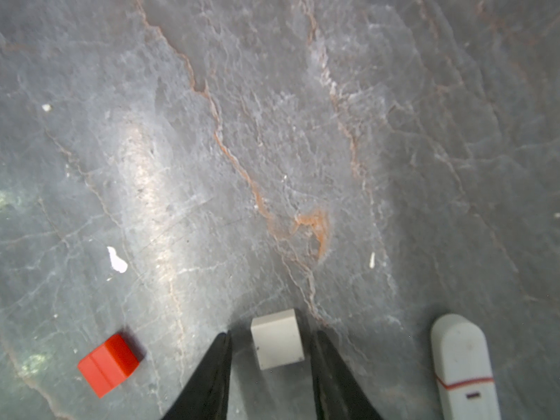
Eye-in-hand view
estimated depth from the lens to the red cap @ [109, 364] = 4in
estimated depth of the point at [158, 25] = 4in
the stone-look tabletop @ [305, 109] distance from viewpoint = 4in
